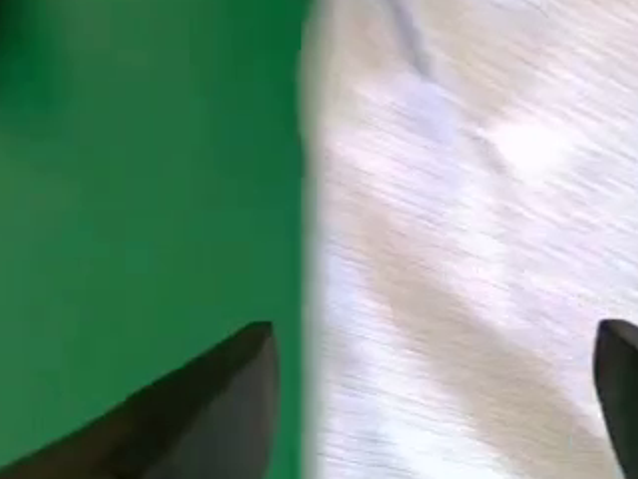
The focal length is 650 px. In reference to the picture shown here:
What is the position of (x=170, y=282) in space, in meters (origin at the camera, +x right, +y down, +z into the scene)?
(-0.052, 0.015, 0.237)

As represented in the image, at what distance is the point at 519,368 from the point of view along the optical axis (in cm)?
20.7

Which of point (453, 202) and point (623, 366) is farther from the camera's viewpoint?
point (453, 202)

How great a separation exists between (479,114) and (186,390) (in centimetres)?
18.1

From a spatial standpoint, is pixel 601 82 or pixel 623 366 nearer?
pixel 623 366

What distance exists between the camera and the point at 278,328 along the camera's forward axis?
0.741ft

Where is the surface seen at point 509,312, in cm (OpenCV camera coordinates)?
(6.4, 2.4, 21.2)

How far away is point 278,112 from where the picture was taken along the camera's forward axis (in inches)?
9.80

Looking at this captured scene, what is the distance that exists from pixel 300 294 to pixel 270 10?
0.116 meters

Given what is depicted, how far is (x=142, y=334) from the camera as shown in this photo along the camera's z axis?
0.233 m

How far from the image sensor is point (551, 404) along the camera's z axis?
7.98 inches

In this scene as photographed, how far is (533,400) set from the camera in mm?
204

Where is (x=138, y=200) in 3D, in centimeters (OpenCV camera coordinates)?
(-6.6, -1.4, 24.7)

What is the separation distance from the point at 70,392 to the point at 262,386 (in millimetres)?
160

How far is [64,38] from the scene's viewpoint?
27.0cm

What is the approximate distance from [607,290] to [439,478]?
0.083 meters

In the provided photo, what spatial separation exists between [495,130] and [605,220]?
1.96 inches

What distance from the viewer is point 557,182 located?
220mm

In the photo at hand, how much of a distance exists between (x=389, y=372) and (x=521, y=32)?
0.134 m

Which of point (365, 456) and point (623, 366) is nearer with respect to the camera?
point (623, 366)

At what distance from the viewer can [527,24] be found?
0.237 m
